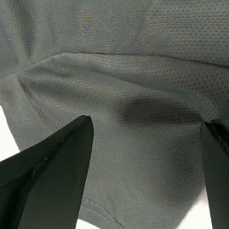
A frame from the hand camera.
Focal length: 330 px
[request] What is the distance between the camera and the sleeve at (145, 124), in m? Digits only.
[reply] 0.162
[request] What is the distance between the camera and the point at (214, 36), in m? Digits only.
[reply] 0.115
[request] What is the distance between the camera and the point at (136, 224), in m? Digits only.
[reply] 0.214
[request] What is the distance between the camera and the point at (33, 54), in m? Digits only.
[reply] 0.190
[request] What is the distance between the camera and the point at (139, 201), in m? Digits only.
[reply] 0.200
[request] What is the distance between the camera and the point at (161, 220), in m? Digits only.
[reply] 0.198
